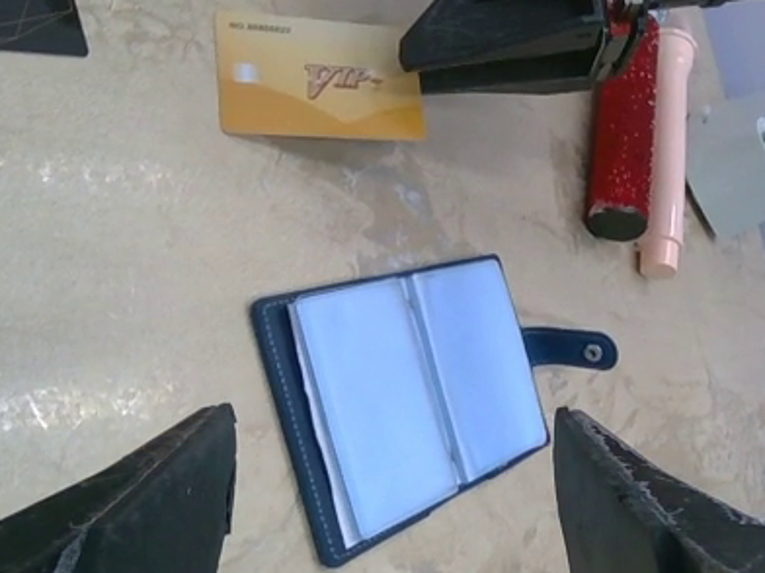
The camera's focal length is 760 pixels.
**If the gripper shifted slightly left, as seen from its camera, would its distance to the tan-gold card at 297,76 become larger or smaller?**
smaller

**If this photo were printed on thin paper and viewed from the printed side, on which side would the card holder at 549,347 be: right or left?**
right

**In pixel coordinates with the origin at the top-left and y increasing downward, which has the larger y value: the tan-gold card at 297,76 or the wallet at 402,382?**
the wallet

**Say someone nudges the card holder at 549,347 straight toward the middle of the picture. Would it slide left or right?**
left

